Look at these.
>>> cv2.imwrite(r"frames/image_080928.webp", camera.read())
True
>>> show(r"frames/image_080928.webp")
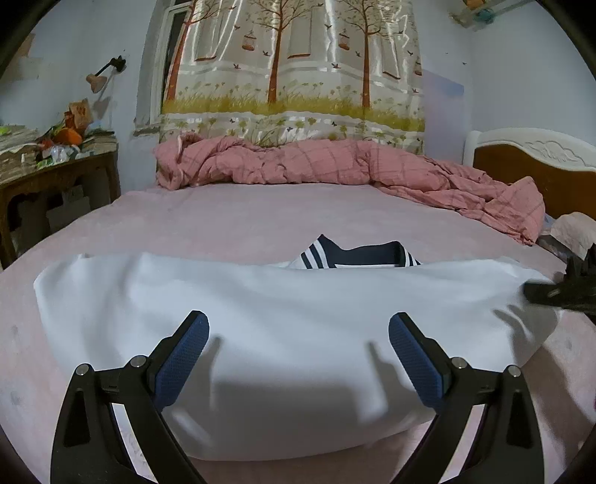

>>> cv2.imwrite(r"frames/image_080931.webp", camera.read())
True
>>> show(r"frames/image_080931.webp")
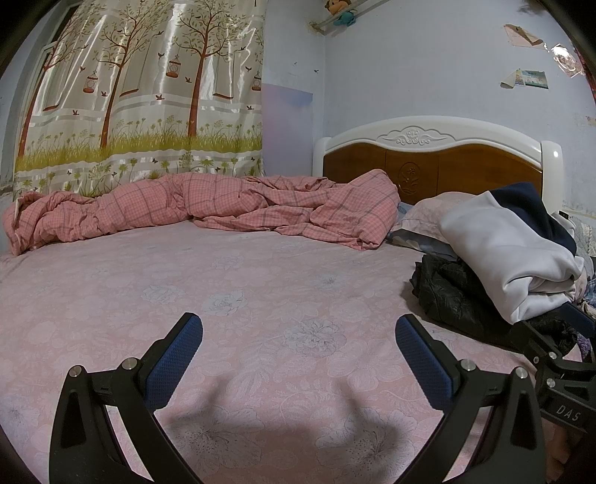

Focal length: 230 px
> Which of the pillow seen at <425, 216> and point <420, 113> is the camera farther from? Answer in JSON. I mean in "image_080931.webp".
{"result": "point <420, 113>"}
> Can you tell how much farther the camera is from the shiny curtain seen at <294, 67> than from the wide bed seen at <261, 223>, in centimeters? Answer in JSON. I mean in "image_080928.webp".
{"result_cm": 44.2}
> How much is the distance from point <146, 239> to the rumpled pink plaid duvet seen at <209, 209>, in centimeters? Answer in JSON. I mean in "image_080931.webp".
{"result_cm": 26.5}
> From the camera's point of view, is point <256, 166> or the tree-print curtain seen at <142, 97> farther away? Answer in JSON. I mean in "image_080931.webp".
{"result": "point <256, 166>"}
